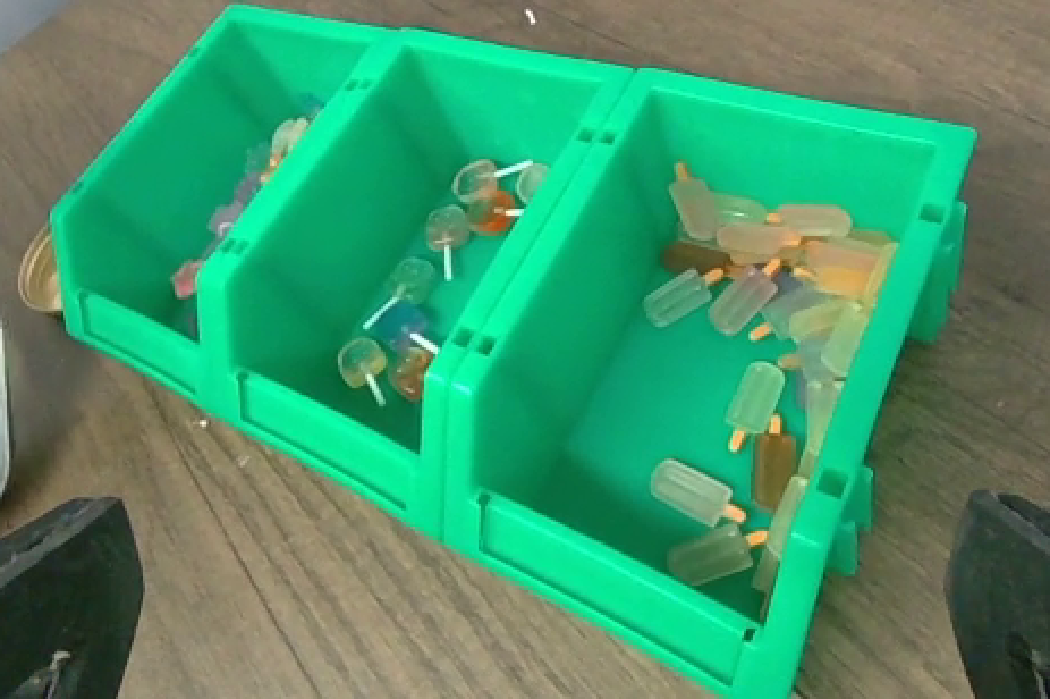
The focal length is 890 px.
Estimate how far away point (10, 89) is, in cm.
65.6
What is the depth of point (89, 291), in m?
0.418
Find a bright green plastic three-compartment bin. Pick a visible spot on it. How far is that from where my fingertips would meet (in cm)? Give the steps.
Where the fingertips would meet: at (543, 551), depth: about 9.5 cm
Bright green plastic three-compartment bin: at (556, 402), depth: about 32.5 cm
Ahead = object depth - fingertip depth = 32.5 - 9.5 = 23.0 cm
Right of the fingertips: about 0.9 cm
Down from the fingertips: about 2.8 cm
Straight-line distance = sqrt(ahead^2 + right^2 + down^2) = sqrt(23.0^2 + 0.9^2 + 2.8^2) = 23.2 cm
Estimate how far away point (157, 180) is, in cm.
44.2
